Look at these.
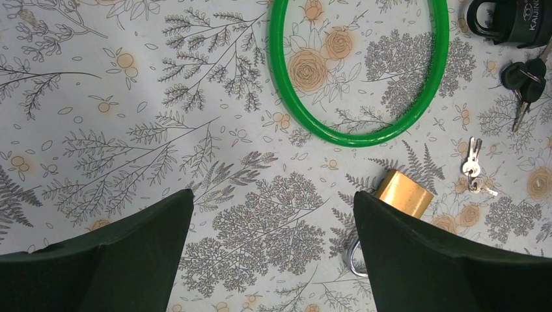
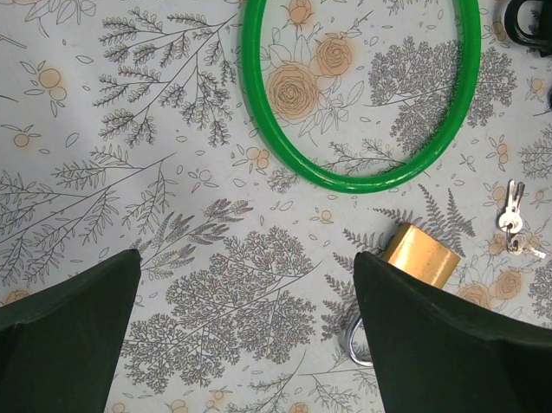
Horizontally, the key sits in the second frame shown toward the right.
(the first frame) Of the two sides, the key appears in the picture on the right.
